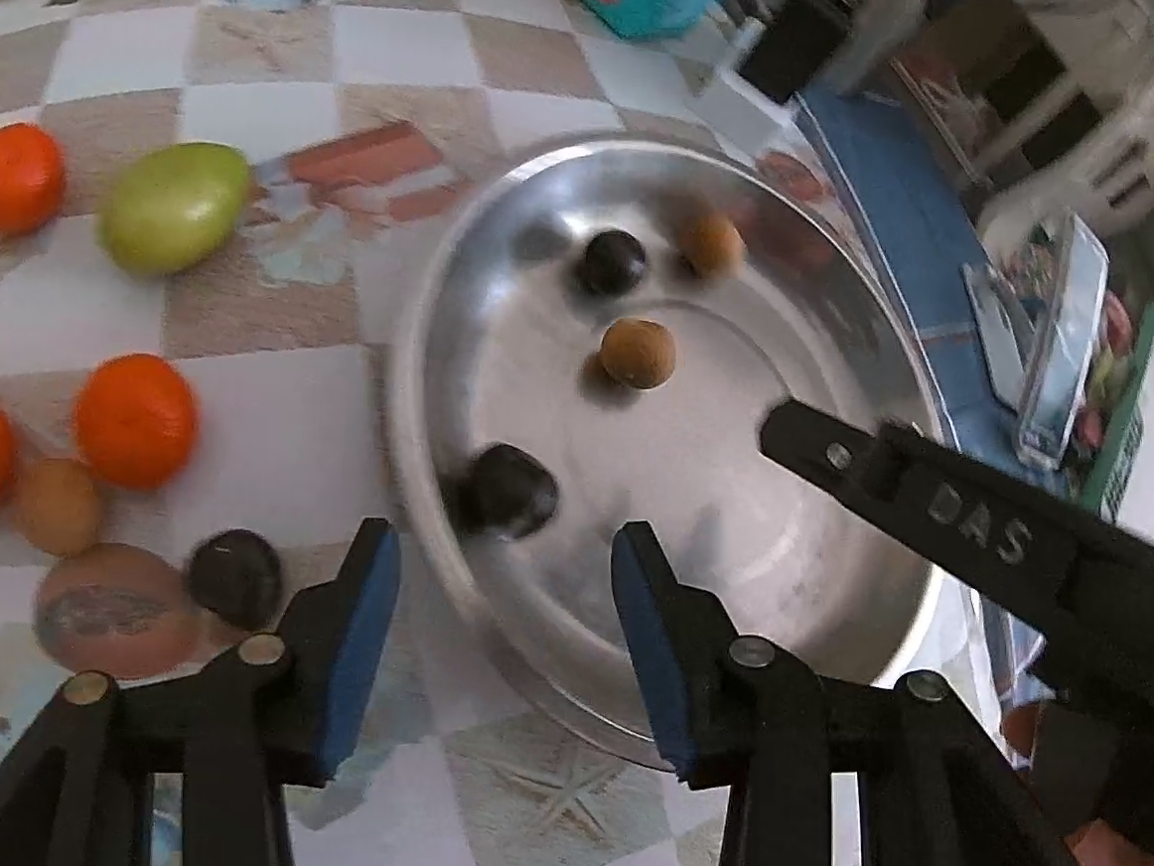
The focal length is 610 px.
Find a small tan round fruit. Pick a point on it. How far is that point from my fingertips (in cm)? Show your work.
Where the fingertips would meet: pixel (498, 533), depth ≈ 13.1 cm
Small tan round fruit: pixel (635, 350), depth ≈ 20.0 cm
Ahead = object depth - fingertip depth = 20.0 - 13.1 = 6.9 cm
Right of the fingertips ≈ 4.6 cm
Down from the fingertips ≈ -4.3 cm
Total distance = √(ahead² + right² + down²) = √(6.9² + 4.6² + (-4.3)²) = 9.3 cm
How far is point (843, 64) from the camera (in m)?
0.381
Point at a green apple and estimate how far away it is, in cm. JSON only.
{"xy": [177, 202], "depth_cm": 16.0}
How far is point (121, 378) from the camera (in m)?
0.138
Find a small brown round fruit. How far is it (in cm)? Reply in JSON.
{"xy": [712, 246], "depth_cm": 23.7}
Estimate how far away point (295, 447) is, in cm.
17.6
